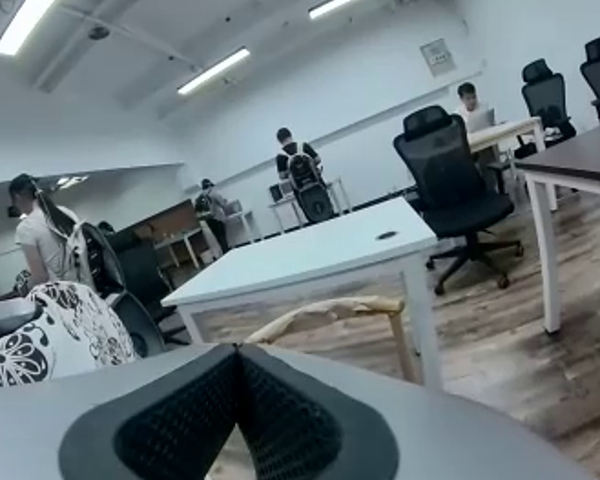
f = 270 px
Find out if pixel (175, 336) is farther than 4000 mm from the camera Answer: no
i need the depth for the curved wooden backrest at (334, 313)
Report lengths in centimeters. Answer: about 68.8 cm
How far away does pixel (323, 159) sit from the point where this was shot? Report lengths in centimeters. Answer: about 491.3 cm
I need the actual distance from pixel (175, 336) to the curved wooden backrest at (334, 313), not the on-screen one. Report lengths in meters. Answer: about 2.125 m
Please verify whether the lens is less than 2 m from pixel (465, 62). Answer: no
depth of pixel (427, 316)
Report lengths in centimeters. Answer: about 74.0 cm
